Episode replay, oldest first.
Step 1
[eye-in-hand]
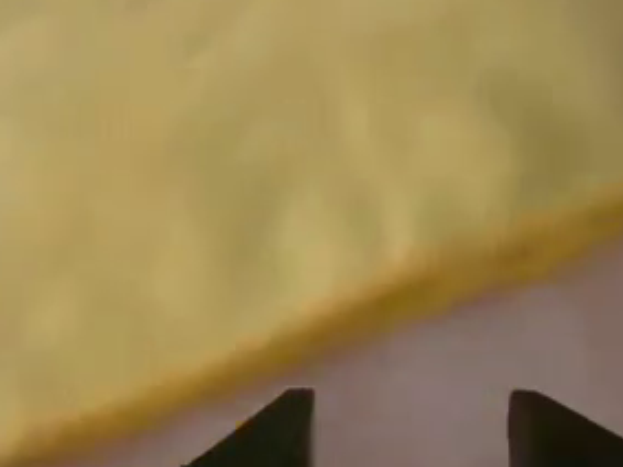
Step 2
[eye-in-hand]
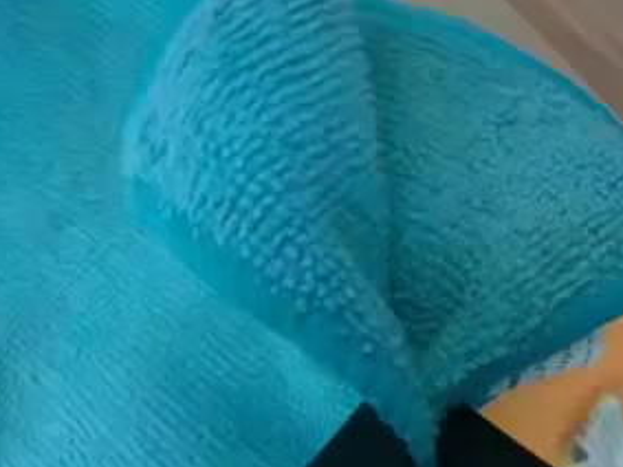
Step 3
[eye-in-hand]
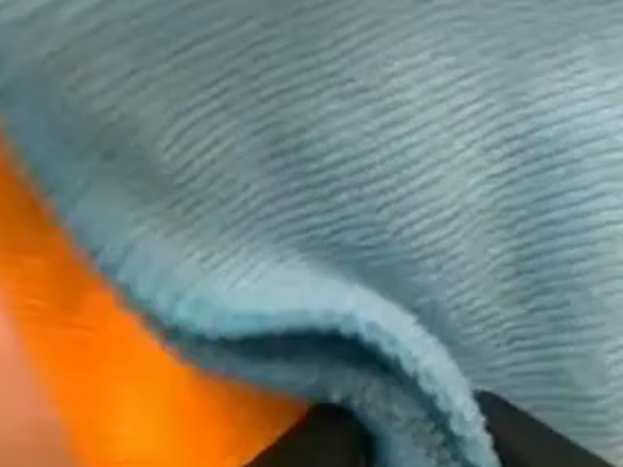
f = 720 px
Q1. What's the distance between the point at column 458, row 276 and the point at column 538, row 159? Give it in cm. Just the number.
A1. 2.2

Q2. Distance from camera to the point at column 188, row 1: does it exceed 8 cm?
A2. Yes

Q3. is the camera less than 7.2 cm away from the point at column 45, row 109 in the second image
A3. No

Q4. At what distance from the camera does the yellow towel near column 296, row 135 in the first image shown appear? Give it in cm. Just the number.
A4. 18.7

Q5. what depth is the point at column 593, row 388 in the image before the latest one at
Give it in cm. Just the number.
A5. 16.2

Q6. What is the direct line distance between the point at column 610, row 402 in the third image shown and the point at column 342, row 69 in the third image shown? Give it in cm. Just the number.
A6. 6.7

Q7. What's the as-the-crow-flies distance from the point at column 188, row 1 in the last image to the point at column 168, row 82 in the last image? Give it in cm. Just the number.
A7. 1.0

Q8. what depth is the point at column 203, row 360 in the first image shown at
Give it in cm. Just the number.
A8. 17.0

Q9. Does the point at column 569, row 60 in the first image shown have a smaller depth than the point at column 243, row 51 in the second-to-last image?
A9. No

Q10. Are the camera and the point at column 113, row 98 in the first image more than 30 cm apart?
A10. No

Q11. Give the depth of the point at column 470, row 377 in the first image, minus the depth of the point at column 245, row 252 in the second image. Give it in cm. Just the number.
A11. 5.8

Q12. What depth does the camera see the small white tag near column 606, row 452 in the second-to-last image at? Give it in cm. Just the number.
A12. 16.6

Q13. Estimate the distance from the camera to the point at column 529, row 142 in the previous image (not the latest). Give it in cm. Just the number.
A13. 10.7

